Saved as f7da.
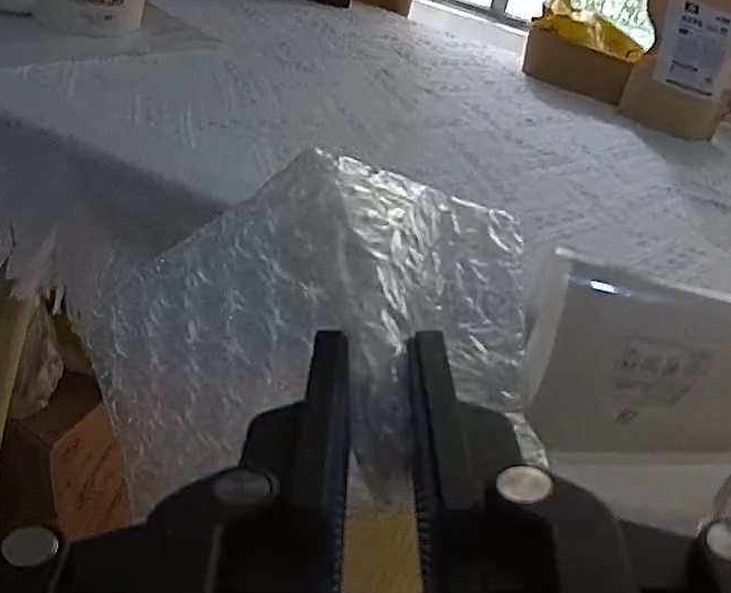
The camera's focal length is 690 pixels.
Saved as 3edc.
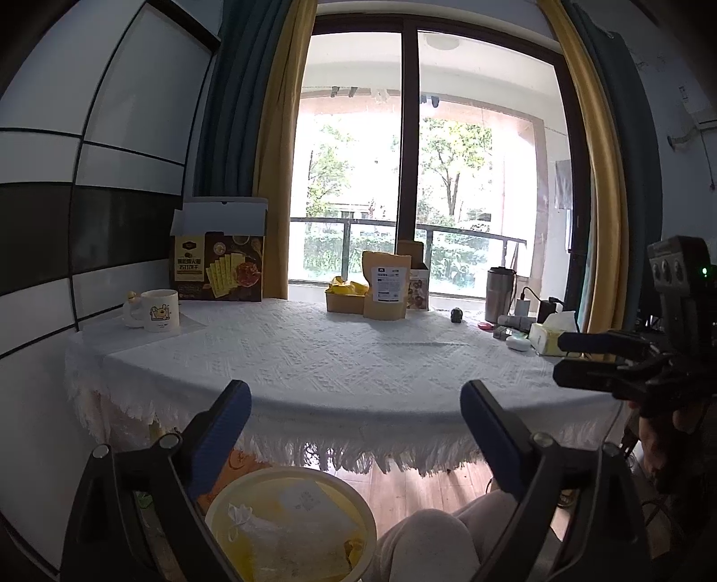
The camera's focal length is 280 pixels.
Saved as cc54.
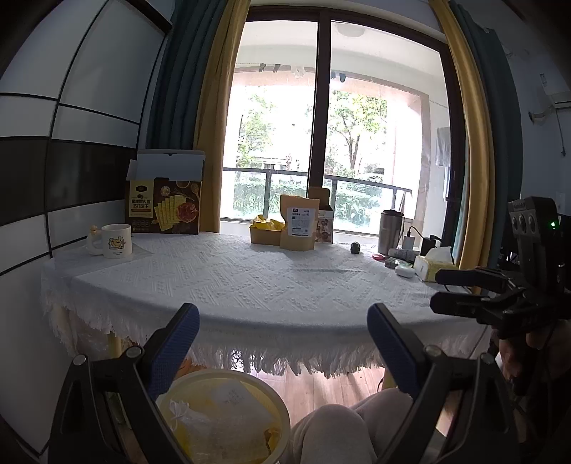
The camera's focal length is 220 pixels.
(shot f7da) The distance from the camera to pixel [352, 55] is 61.3cm.
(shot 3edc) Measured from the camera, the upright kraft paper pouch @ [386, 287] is 75.0cm away.
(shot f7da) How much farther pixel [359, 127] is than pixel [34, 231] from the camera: 9.4cm.
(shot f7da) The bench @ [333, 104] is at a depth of 48.9cm.
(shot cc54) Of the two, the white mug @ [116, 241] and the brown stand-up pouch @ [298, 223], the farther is the brown stand-up pouch.
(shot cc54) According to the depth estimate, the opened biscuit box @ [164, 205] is 76.9cm from the camera.
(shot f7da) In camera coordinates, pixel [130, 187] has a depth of 34.2cm.
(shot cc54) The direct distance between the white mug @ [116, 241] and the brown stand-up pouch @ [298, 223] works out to 57.6cm.
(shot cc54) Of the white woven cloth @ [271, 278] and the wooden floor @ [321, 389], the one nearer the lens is the white woven cloth.
